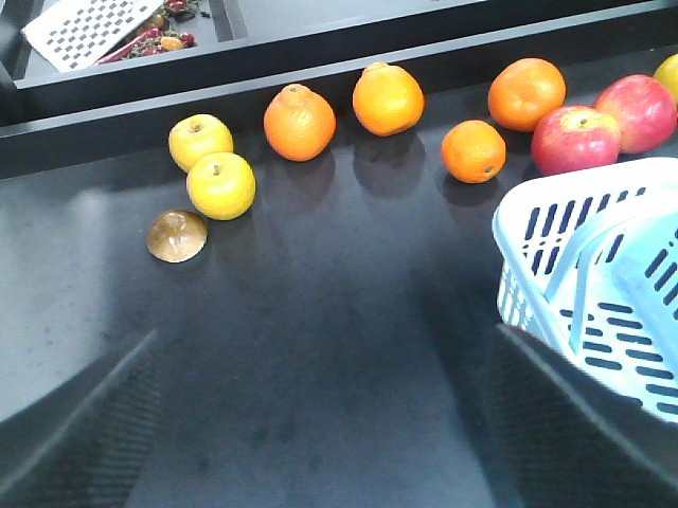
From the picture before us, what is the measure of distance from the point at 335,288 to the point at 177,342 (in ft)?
0.581

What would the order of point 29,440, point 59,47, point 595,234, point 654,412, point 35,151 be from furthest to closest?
point 59,47
point 35,151
point 654,412
point 595,234
point 29,440

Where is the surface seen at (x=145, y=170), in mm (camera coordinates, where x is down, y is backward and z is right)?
(-85, -729, -252)

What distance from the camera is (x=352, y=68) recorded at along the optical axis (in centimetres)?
72.7

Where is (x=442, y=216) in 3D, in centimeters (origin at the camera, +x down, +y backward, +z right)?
(-1.9, -63.7, 13.8)

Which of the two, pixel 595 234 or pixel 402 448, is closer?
pixel 595 234

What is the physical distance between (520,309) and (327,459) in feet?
0.707

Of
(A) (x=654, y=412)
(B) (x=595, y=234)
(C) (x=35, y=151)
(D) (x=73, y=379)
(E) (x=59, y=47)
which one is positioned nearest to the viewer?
(D) (x=73, y=379)

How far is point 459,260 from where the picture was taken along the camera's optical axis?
595mm

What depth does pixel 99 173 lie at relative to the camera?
28.78 inches

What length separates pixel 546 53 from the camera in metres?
0.776

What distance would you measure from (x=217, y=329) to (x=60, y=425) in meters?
0.495

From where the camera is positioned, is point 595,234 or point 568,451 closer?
point 568,451

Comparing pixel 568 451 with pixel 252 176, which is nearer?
pixel 568 451

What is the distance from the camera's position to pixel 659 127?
61.2cm

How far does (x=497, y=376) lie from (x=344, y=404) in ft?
1.342

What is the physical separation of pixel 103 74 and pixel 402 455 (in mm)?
652

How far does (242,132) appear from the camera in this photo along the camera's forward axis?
0.762 metres

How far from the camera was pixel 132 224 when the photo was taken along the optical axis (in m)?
0.666

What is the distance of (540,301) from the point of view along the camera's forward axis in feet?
1.263

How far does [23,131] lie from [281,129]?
339mm

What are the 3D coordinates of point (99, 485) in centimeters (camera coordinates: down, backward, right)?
(4.2, -8.7, -3.8)

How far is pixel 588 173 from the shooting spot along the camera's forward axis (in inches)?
18.00
